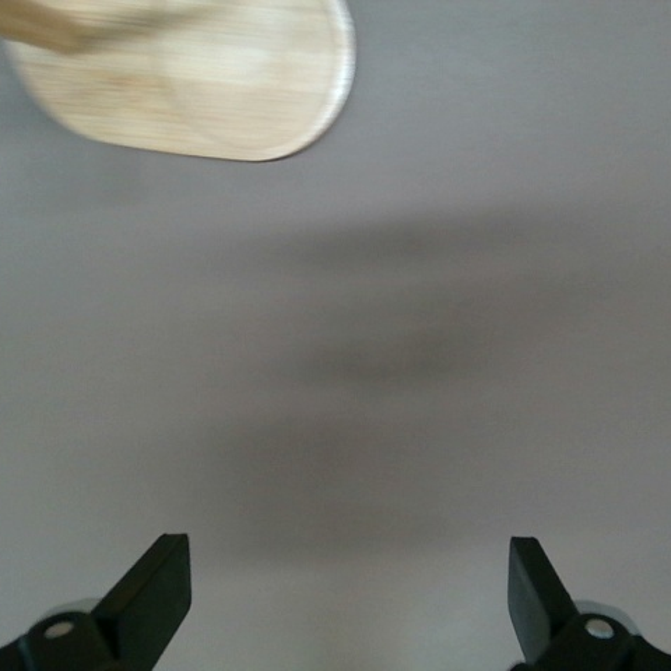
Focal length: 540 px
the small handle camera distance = 11.8 inches
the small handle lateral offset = left by 7.4 inches
